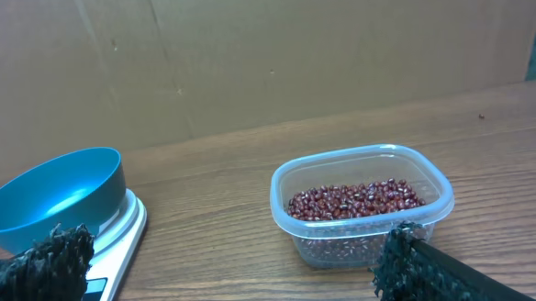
<question>How should I move, left or right, to get my gripper in line with the blue bowl @ 68,192?</question>
<answer>Left, no doubt.</answer>
<question>How should I move, left or right, to get my gripper in line with the scale @ 117,241?</question>
<answer>Left, no doubt.</answer>
<question>Please estimate how far the scale @ 117,241 lies ahead of the gripper tips along its pointing axis. Use centimetres. No need to be exact.</question>
<answer>Around 20 centimeters forward.</answer>
